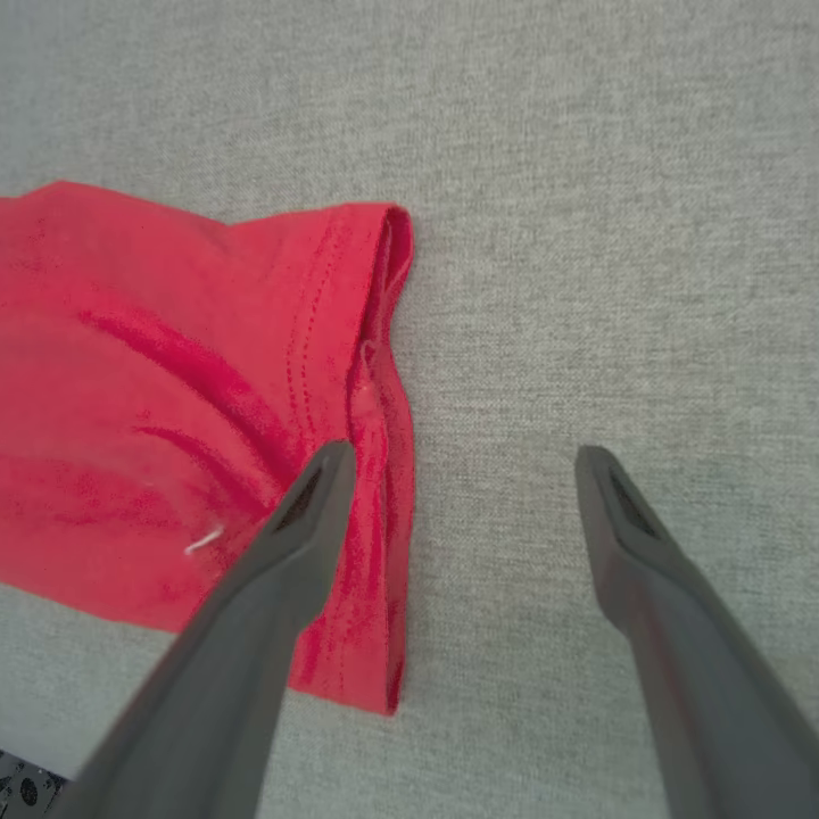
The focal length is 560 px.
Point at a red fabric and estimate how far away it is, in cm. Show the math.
Position in the image: (88, 360)
Edges: (48, 597), (76, 185)
Size in the image = sqrt((76 - 48)^2 + (597 - 185)^2) = 413 px
Physical size: about 13.8 cm
Depth = focal length * physical size / size in the image = 560 * 13.8 / 413 = 18.7 cm
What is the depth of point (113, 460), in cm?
17.2
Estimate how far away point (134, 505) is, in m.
0.180
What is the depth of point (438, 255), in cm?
15.1
